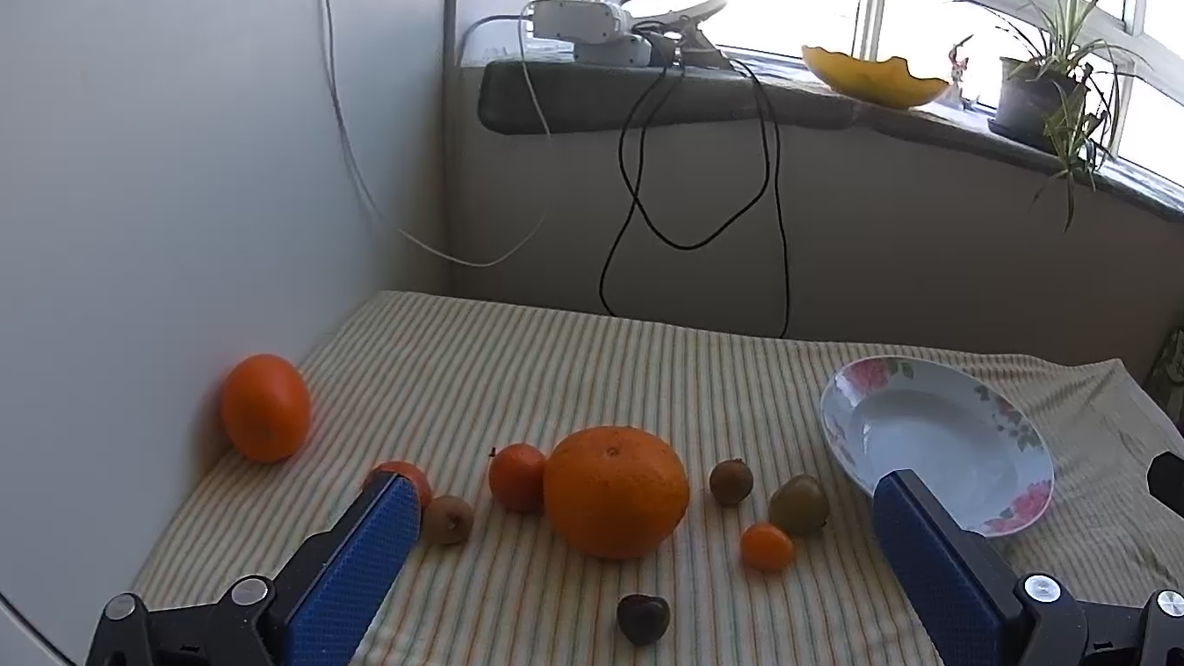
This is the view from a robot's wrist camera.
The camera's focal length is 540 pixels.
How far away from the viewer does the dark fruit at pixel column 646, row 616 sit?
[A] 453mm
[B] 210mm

B

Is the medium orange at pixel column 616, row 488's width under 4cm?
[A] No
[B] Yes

A

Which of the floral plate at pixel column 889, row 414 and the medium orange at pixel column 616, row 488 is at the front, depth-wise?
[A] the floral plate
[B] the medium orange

B

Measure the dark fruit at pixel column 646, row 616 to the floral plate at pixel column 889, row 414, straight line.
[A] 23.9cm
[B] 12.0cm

A

